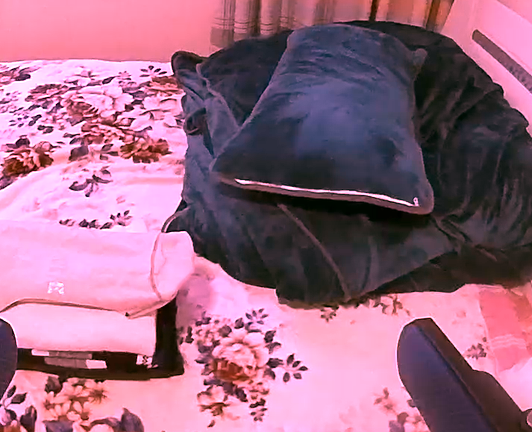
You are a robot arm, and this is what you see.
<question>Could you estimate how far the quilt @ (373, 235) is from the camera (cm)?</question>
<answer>79.2</answer>
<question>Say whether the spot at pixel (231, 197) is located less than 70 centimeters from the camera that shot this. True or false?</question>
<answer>False.</answer>
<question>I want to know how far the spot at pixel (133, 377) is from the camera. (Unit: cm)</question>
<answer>68.5</answer>
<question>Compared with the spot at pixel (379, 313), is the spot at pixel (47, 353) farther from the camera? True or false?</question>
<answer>False.</answer>
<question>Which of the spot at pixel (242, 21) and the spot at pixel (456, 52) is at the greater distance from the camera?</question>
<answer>spot at pixel (242, 21)</answer>
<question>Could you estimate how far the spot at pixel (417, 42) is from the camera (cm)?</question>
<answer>121.4</answer>
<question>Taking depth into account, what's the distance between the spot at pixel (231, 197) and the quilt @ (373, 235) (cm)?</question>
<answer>29.1</answer>
